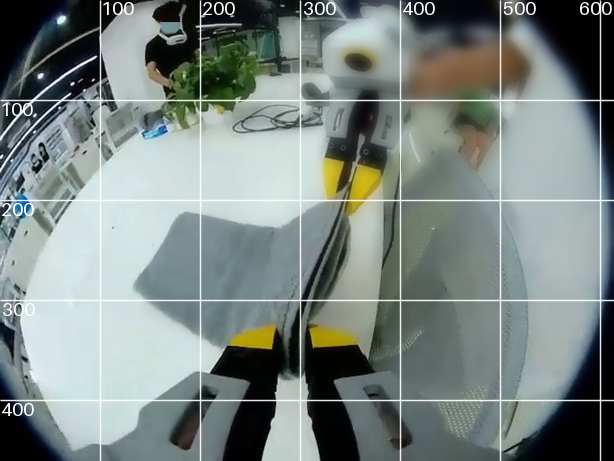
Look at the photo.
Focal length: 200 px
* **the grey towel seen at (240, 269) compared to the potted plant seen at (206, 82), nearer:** the grey towel
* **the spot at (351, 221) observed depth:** 34.5cm
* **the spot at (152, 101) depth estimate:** 156.4cm
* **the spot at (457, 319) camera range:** 16.3cm
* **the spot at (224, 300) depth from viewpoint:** 25.7cm
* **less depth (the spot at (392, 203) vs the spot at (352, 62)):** the spot at (352, 62)
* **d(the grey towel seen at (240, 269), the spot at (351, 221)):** 20.0cm
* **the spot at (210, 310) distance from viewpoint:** 24.9cm
